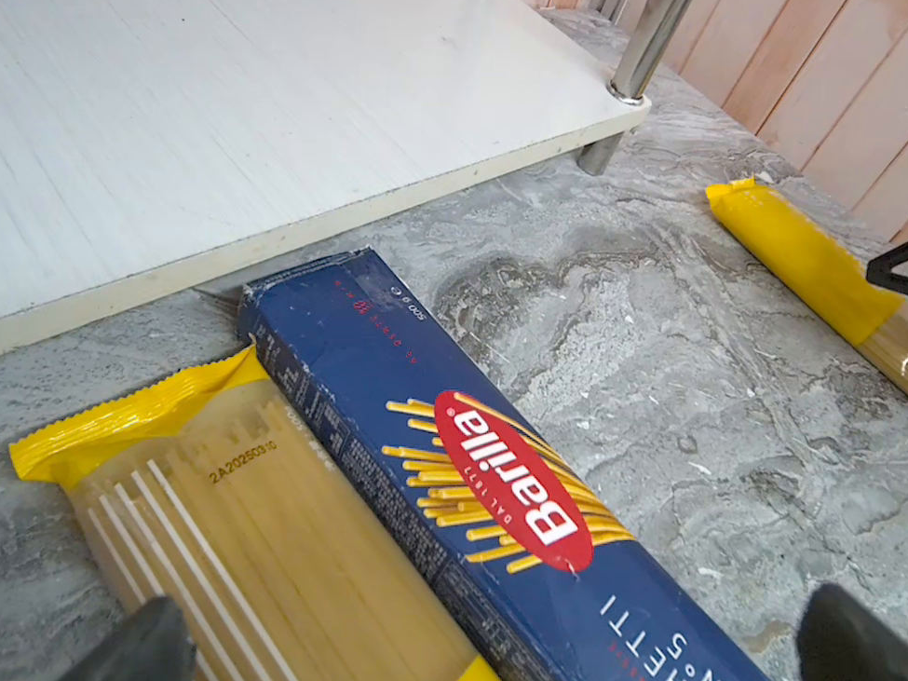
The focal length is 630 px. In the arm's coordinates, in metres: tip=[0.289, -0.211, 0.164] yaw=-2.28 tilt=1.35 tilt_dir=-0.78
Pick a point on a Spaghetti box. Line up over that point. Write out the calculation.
Spaghetti box: pixel (488, 513)
Going straight down, the gripper lands: below the image
Gap right in the image ≈ 0.035 m
Gap up in the image ≈ 0.087 m
Image right, in the arm's axes = (cos(yaw), sin(yaw)) = (cos(-2.28), sin(-2.28)) = (-0.651, -0.759)
Image up, in the arm's axes = (-sin(yaw), cos(yaw)) = (0.759, -0.651)
Move = gap right · image right + gap up · image up = 0.035 · (-0.651, -0.759) + 0.087 · (0.759, -0.651) = (0.043, -0.083) m
Goal = tip + move = (0.289, -0.211) + (0.043, -0.083) = (0.332, -0.294) m
Distance to move = √(0.043² + (-0.083)²) = 0.093 m
Lined up already (within 0.02 m)? 0.093 ≥ 0.02, so no
